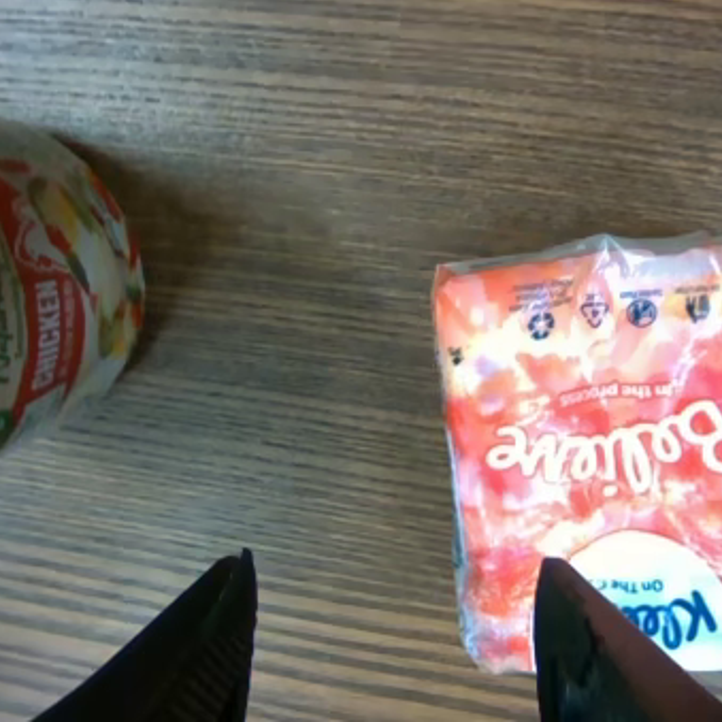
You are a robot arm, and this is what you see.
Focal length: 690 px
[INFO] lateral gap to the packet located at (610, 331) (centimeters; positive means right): +3.4
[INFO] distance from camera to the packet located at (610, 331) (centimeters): 11.0
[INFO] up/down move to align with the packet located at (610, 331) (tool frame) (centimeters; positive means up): +2.6
